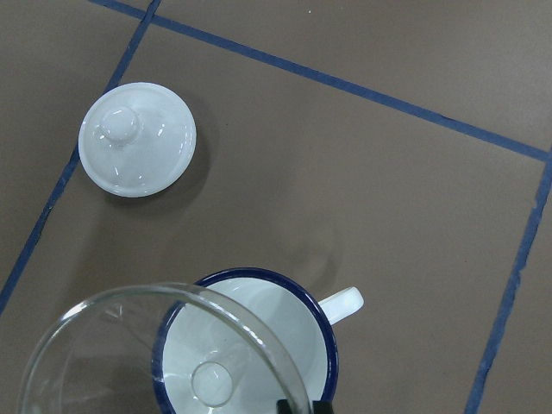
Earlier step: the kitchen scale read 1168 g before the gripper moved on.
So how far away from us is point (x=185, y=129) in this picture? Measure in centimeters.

35.6

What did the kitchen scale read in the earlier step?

The kitchen scale read 1168 g.

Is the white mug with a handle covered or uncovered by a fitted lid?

Uncovered

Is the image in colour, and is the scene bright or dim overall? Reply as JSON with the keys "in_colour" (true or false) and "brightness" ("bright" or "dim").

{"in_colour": true, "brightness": "dim"}

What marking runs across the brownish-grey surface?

Straight blue lines

